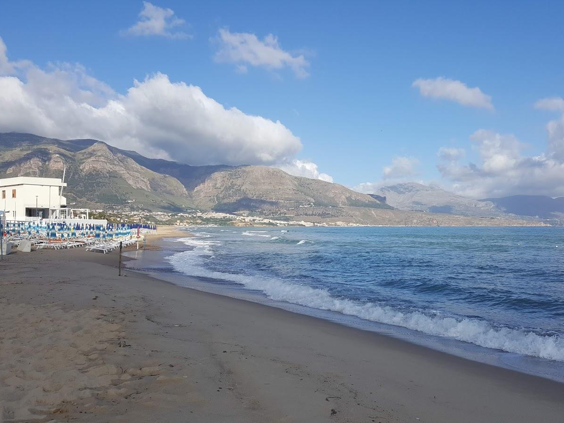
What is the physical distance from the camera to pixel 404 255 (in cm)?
3365

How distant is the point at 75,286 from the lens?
13768 mm

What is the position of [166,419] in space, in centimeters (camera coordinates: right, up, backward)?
(-114, -208, -425)

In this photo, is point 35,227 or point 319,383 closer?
point 319,383

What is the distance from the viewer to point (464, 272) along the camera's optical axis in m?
21.8

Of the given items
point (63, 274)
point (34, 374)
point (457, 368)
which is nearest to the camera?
point (34, 374)

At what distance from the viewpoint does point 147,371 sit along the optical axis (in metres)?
5.68

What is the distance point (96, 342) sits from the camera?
694 centimetres

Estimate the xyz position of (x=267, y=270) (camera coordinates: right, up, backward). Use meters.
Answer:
(-0.78, -3.30, -23.27)

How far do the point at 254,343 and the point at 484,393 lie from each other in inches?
153

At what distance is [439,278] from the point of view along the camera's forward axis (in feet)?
64.8

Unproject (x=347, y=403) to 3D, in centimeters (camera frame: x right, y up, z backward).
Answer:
(78, -229, -498)

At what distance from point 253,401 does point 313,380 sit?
3.91 ft

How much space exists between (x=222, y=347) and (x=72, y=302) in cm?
528

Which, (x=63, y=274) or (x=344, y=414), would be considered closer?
(x=344, y=414)

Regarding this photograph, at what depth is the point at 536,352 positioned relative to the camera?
8244 millimetres

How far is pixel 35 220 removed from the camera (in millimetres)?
44748

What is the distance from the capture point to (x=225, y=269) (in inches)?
934

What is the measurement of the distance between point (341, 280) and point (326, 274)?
2130 millimetres

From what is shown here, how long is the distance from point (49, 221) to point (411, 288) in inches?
1501

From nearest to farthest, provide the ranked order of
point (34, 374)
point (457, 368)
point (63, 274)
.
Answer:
point (34, 374), point (457, 368), point (63, 274)

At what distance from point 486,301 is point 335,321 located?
642 centimetres

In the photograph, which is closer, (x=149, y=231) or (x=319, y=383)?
(x=319, y=383)
